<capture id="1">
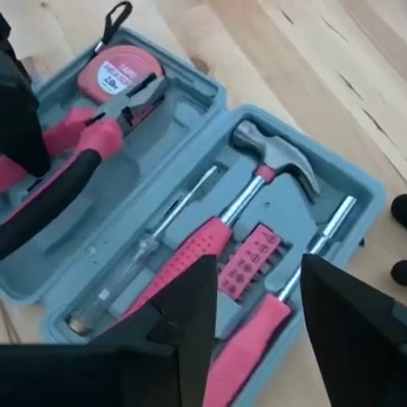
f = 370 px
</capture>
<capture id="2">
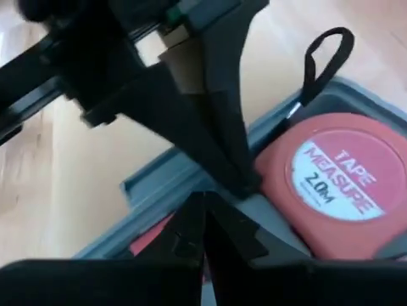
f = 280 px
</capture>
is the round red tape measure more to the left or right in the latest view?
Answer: right
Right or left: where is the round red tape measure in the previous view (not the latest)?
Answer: left
